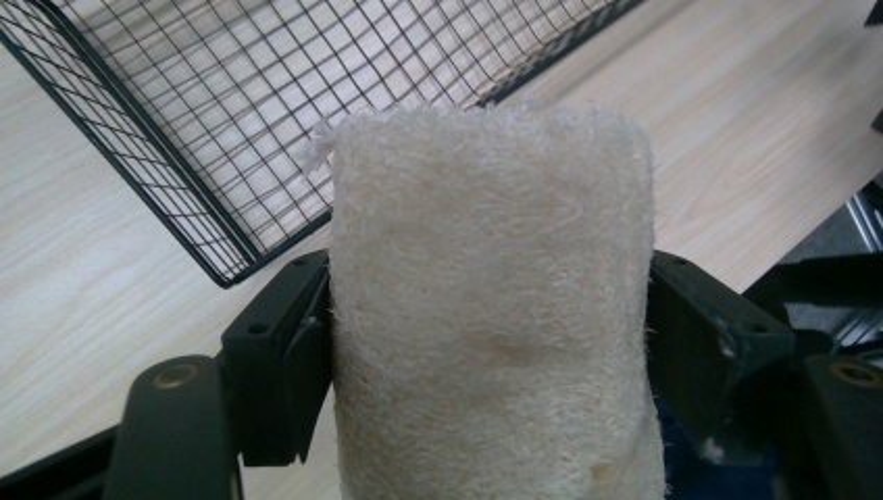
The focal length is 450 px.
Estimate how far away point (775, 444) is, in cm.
6.8
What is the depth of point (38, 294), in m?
0.212
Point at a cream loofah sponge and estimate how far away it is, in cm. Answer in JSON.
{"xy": [492, 226], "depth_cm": 7.0}
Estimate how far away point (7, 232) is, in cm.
20.7
